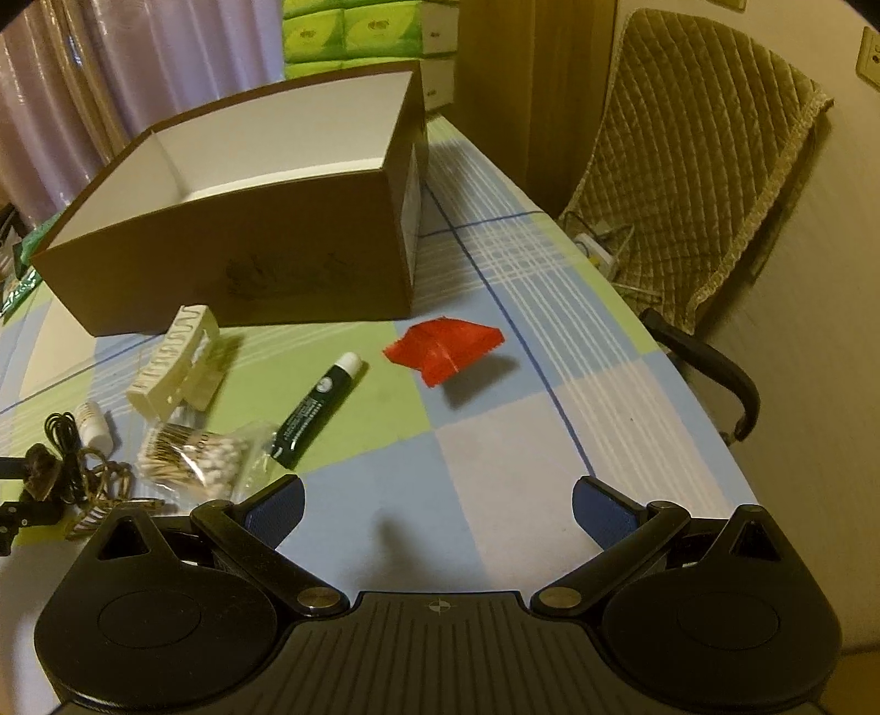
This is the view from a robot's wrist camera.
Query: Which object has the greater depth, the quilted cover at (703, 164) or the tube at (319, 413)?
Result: quilted cover
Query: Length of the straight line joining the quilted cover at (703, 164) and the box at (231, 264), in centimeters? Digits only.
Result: 67
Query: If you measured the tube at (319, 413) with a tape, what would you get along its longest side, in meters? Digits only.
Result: 0.08
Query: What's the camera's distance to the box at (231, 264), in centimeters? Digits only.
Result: 23
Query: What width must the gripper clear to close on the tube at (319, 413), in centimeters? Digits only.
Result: 2
